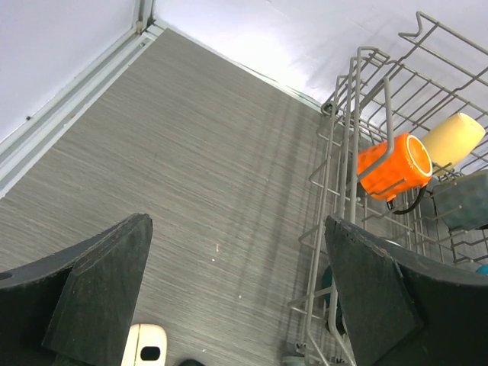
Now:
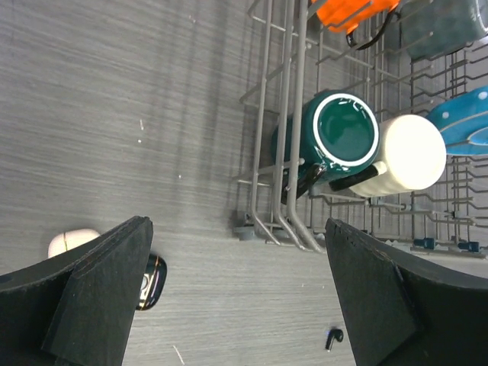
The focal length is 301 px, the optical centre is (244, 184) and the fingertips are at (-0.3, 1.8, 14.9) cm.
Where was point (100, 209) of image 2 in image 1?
[170, 311]
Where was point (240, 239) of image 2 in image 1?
out of view
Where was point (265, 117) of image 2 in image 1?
[318, 258]
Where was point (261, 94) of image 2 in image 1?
[318, 235]
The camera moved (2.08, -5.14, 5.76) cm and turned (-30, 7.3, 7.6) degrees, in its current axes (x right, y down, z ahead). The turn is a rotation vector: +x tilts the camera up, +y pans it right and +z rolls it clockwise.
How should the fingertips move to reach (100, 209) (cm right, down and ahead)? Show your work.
In image 1: (170, 311)
Lens distortion: small
Corrected for the turn = (170, 311) rotated by (30, -7.3, -7.6) degrees = (142, 159)
Disparity in y = 159 - 209 = -50 px
Pixels from centre = 159 - 184 = -25 px
Depth = (focal length * move down - pixels from centre * move ahead) / disparity = (301 * (-5.14) - (-25) * 5.76) / (-50) = (-1547.14 - (-144)) / (-50) = -1403.14 / (-50) = 28.1 cm
Right of the camera ≈ -13.7 cm
Down from the camera ≈ 2.3 cm
From the fingertips = (right, down, depth) - fingertips = (-13.7, 2.3, 28.1) - (-0.3, 1.8, 14.9) = (-13.4, 0.5, 13.2) cm
Between the fingers? no
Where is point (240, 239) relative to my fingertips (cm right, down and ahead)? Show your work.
In image 1: out of view, so can't triangulate
Depth by eye ≈ 32.7 cm
Right of the camera = (x - centre x) * depth / focal length = (240 - 244) * 32.7 / 301 = -0.4 cm
Down from the camera = (y - centre y) * depth / focal length = (239 - 184) * 32.7 / 301 = 6.0 cm
From the fingertips = (right, down, depth) - fingertips = (-0.4, 6.0, 32.7) - (-0.3, 1.8, 14.9) = (-0.1, 4.2, 17.8) cm
Between the fingers? no
